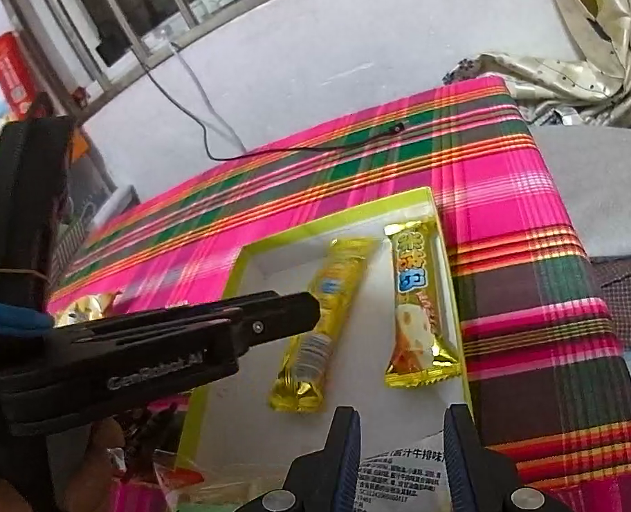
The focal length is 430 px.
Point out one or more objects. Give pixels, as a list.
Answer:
- gold snack bar (322, 322)

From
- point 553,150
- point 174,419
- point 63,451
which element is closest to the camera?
point 63,451

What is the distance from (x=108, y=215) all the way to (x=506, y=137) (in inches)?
34.48

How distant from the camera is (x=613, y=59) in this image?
464 millimetres

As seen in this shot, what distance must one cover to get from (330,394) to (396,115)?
1.241 feet

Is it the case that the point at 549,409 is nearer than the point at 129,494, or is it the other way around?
the point at 549,409

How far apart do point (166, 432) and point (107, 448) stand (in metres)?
0.120

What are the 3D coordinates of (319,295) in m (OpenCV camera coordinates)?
(0.002, 0.024, 0.259)

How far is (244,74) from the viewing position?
767 millimetres

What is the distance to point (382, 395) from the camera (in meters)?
0.210

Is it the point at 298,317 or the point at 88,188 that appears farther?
the point at 88,188

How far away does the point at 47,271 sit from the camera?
0.122 meters

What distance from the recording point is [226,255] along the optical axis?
0.416 meters

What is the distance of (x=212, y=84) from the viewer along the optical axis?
2.603 feet

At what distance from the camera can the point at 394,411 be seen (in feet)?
0.654

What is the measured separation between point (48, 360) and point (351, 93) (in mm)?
731

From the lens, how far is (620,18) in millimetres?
429

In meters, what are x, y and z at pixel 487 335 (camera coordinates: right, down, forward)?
(0.091, 0.042, 0.209)
